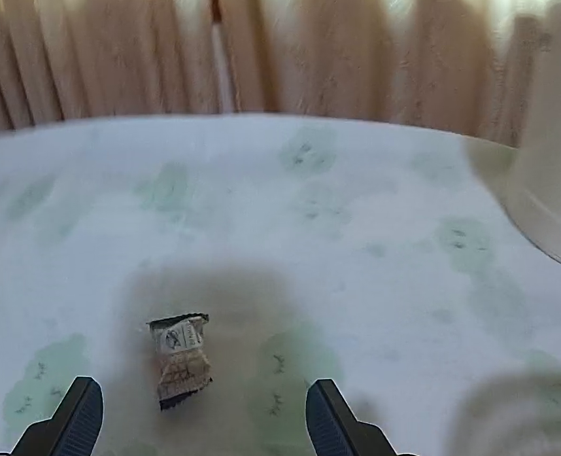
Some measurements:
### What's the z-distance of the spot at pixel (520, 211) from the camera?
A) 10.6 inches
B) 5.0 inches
A

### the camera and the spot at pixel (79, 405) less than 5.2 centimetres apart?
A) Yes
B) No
B

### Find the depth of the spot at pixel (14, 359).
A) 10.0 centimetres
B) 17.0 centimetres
B

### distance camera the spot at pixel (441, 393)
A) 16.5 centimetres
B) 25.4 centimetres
A

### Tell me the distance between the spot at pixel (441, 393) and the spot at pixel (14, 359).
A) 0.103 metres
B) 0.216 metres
B

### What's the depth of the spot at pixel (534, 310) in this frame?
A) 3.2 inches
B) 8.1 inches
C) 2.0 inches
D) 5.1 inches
B

